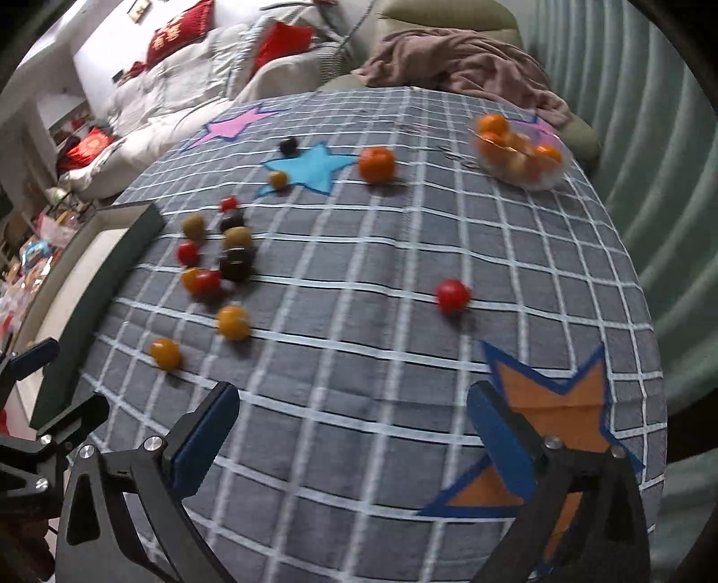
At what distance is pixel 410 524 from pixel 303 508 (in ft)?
0.181

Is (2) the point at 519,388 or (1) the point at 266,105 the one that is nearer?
(2) the point at 519,388

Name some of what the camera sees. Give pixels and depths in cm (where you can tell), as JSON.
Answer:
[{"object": "clear bowl", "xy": [521, 153]}, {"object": "mandarin", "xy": [377, 165], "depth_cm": 22.6}, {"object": "lone red fruit", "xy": [452, 294], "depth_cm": 15.5}]

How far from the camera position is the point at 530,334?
15.1 centimetres

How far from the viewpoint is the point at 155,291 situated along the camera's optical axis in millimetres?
205

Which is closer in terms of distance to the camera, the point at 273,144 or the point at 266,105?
the point at 273,144

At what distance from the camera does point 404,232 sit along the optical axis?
205mm

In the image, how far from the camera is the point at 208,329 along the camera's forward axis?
0.582 ft

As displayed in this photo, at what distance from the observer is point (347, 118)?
363 millimetres

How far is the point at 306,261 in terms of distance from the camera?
0.658 feet

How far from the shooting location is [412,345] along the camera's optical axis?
15.7 centimetres

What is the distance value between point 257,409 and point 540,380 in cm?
16.9

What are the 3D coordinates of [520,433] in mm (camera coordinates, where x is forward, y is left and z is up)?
(68, -53, -40)

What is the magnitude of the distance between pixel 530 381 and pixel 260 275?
0.198 m

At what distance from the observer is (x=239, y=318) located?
163mm

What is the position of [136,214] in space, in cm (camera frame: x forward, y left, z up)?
(26.3, 28.2, 12.0)

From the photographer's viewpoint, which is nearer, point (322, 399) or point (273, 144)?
point (322, 399)

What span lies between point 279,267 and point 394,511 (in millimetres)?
177
